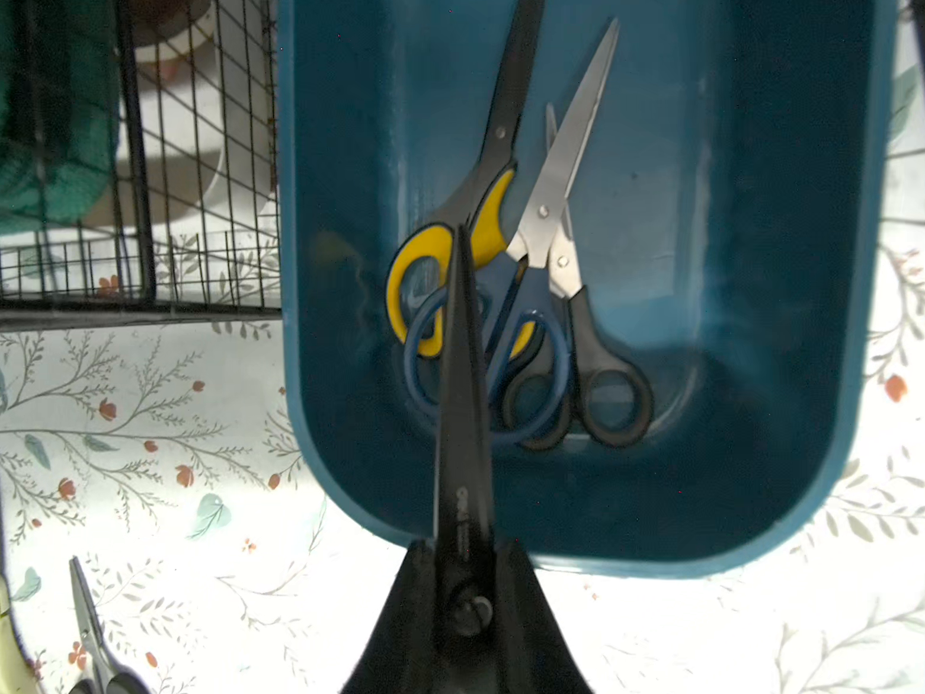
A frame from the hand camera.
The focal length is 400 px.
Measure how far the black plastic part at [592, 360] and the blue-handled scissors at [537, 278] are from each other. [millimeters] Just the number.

40

